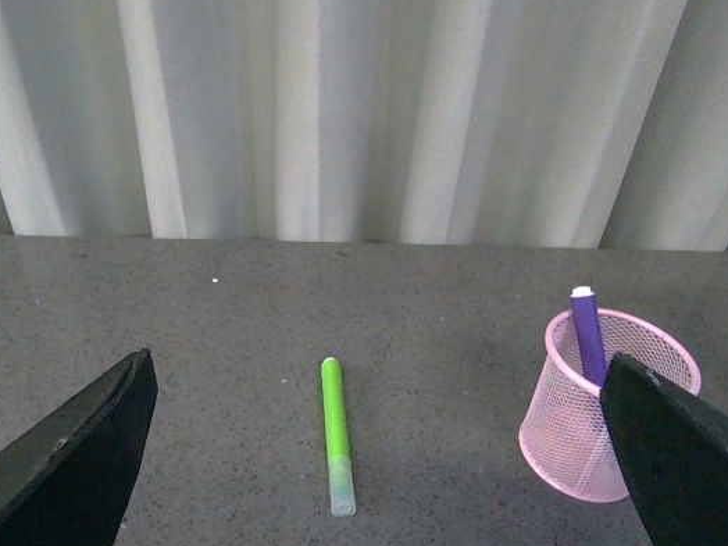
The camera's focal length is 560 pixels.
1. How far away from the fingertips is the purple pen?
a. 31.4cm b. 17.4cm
a
